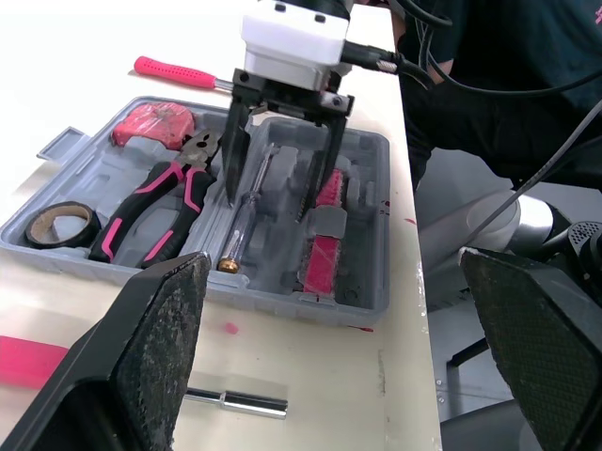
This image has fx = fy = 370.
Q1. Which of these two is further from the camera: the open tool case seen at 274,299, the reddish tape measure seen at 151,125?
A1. reddish tape measure

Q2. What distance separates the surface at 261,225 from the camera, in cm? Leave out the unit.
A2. 25.7

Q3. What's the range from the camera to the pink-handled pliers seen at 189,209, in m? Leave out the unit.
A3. 0.252

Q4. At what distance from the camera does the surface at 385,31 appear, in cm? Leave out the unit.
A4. 59.0

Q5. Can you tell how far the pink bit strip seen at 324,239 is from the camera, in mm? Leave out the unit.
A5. 245

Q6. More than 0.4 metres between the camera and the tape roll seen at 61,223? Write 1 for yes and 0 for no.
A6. 0

